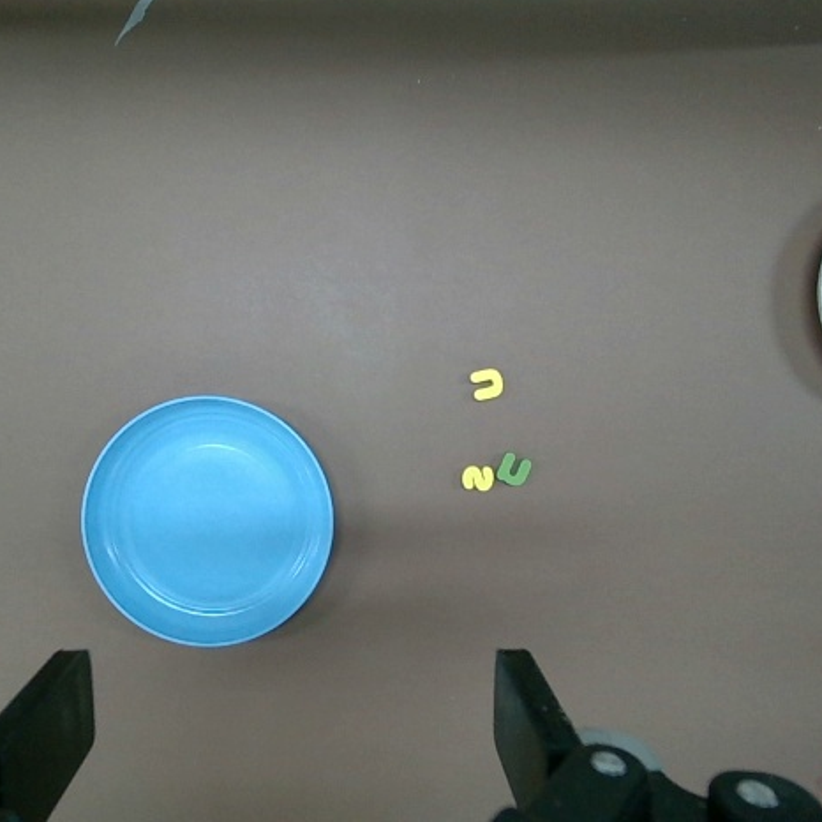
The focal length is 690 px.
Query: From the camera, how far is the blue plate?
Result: 55.6 cm.
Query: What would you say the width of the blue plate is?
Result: 19.8 cm.
